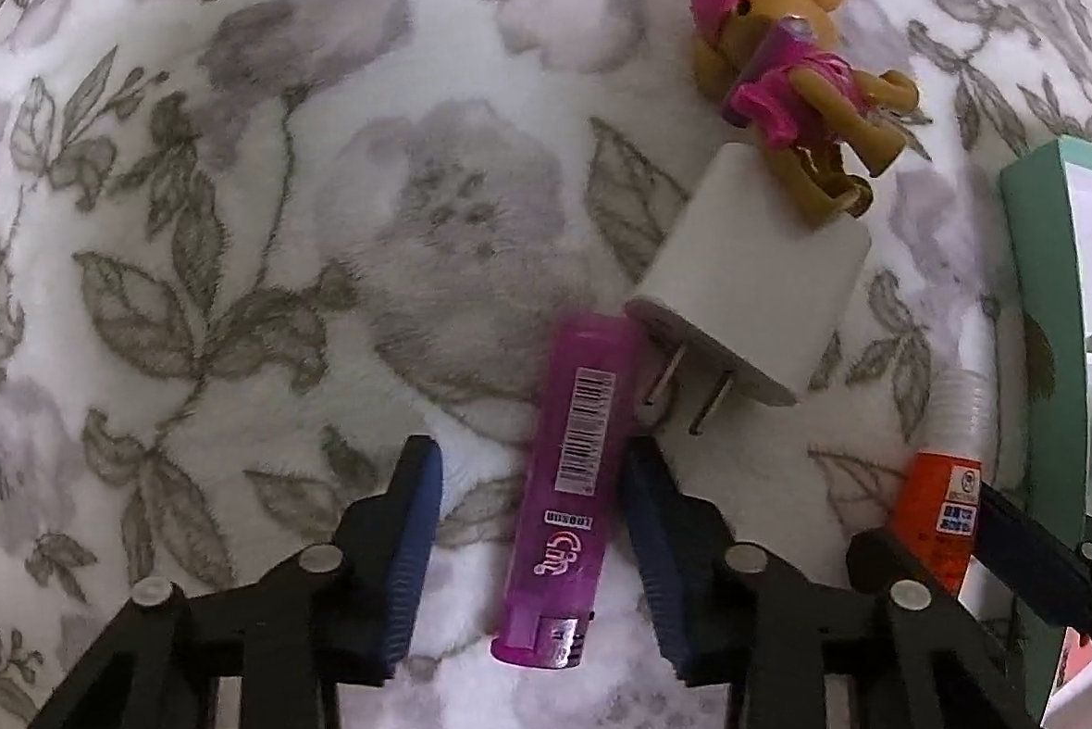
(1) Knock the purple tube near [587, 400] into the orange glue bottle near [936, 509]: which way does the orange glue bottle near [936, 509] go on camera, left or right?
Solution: right
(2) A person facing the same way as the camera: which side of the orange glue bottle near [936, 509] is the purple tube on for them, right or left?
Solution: left
